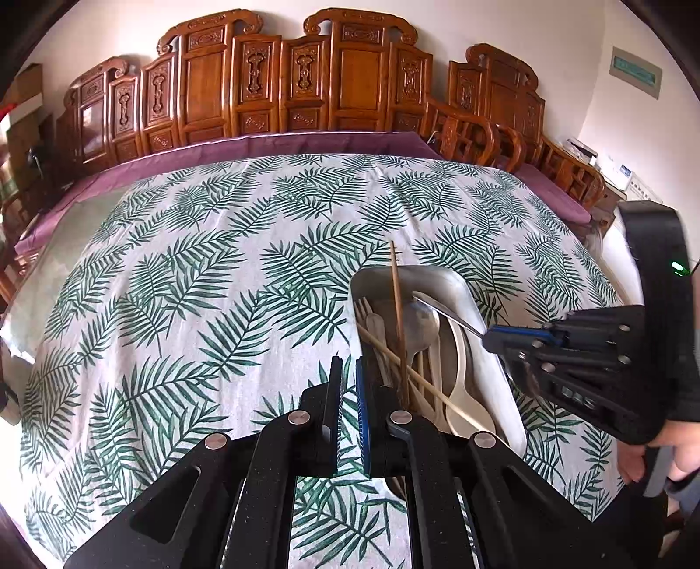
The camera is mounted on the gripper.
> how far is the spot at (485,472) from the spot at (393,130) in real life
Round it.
About 135 centimeters, straight-line.
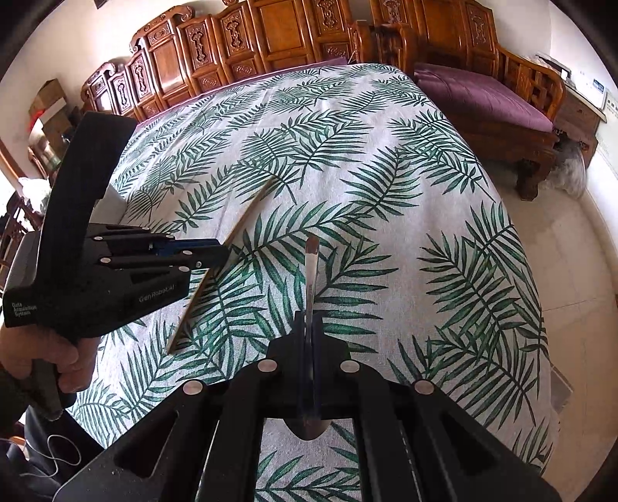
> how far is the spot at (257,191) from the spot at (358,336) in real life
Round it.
About 18 centimeters, straight-line.
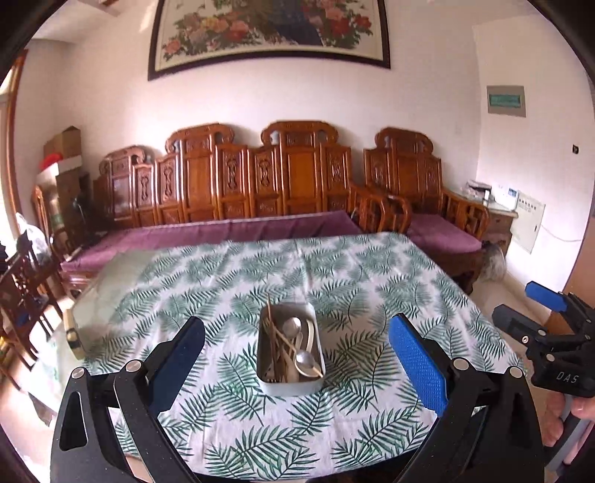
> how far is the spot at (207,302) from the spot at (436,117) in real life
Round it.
About 204 centimeters, straight-line.
